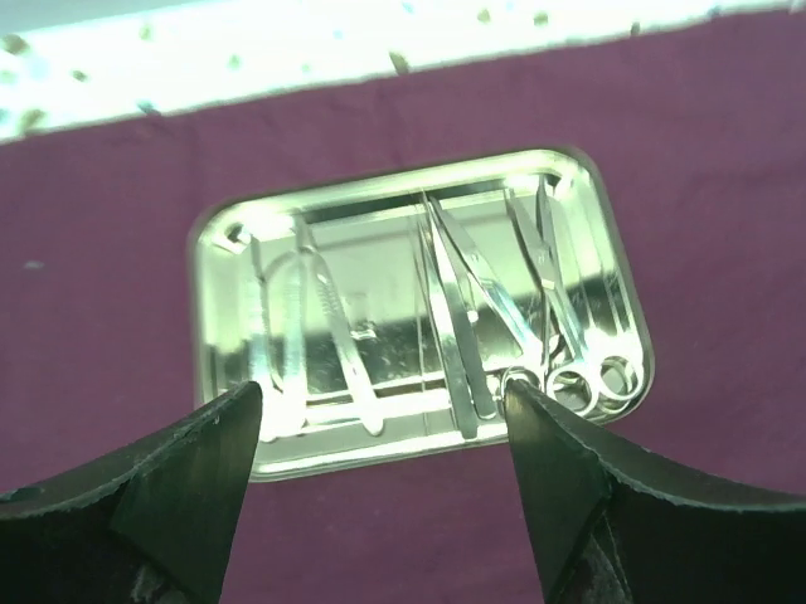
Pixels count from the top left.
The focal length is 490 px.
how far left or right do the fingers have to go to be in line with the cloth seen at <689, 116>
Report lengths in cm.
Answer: I'd say 18.5 cm right.
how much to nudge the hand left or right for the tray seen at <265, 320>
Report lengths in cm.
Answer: Should be 7.6 cm left.
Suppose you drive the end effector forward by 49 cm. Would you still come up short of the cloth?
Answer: No.
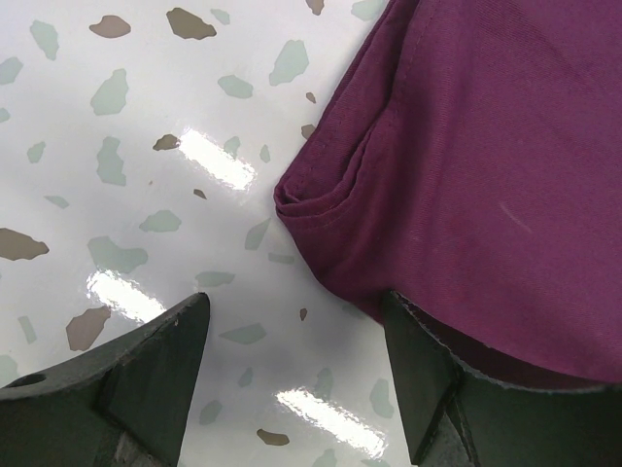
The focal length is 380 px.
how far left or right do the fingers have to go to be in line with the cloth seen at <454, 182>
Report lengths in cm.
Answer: I'd say 6.5 cm right.
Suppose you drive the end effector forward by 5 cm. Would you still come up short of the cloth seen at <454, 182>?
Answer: No.
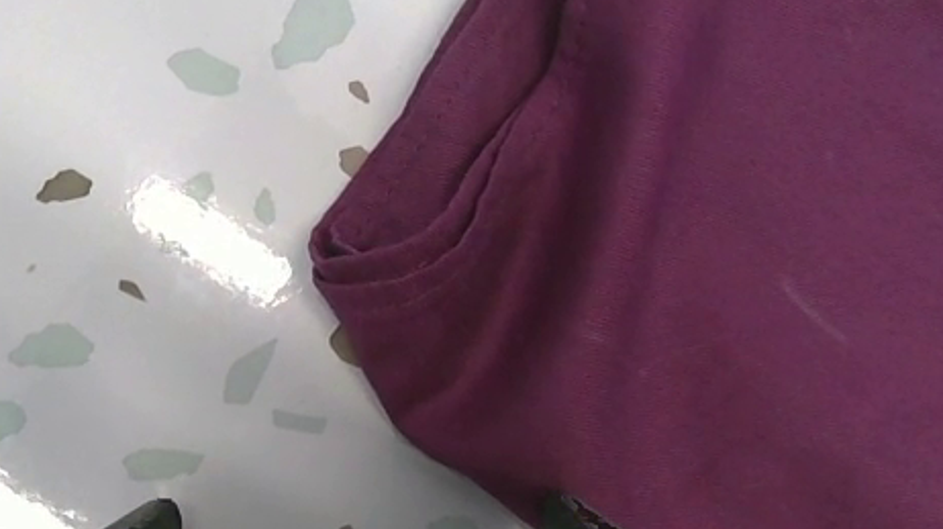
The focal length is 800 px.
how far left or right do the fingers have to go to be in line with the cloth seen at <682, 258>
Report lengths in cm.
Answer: I'd say 6.5 cm right.
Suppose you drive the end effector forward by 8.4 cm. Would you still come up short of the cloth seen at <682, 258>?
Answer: No.
